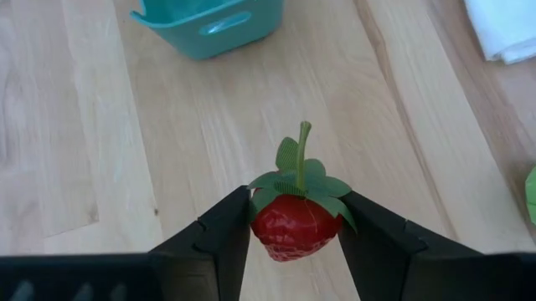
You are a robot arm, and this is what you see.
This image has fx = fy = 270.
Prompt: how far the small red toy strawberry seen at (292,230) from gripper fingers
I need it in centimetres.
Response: 3.2 cm

